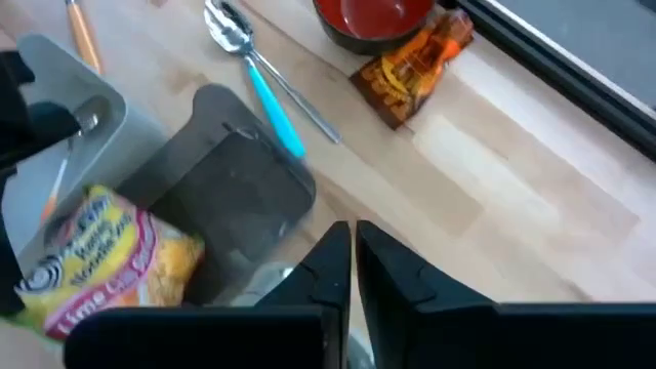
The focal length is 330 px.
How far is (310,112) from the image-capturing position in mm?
345

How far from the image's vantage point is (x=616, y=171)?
0.313 meters

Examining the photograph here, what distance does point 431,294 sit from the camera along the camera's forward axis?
6.1 centimetres

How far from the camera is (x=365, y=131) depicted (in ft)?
1.114

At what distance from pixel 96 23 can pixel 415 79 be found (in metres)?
0.372

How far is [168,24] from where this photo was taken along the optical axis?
378 millimetres

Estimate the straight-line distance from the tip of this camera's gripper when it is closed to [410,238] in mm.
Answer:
224

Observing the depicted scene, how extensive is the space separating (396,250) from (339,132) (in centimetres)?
26.8

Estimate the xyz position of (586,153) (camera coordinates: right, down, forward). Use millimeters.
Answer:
(253, -27, 319)

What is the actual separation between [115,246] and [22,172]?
0.218 meters

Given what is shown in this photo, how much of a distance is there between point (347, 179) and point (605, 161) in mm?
247

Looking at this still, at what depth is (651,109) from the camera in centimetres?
30.8

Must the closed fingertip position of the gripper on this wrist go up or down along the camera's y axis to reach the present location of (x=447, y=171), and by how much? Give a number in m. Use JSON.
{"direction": "up", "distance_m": 0.028}

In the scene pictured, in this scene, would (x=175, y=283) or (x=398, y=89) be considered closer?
(x=175, y=283)

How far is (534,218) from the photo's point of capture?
31.2 centimetres

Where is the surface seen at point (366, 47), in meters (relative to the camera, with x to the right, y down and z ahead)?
(0.037, -0.121, 0.301)

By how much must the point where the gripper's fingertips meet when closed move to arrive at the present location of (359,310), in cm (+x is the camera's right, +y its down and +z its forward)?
(2.0, 10.0, 19.9)

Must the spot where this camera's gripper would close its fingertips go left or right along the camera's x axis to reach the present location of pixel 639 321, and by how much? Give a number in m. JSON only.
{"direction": "right", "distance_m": 0.022}

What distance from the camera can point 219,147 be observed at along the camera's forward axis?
34.8 cm

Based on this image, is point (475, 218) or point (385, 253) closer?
point (385, 253)

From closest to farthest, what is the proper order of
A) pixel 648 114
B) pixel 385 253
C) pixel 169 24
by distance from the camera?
pixel 385 253 → pixel 648 114 → pixel 169 24

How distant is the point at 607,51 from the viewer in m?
0.336

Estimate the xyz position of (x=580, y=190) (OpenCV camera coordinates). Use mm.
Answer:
(242, 8, 313)

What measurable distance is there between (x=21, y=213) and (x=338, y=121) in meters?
0.347

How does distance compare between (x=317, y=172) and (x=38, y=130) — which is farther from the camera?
(x=317, y=172)

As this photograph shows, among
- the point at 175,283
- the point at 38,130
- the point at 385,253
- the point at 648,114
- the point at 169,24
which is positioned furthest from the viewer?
the point at 169,24
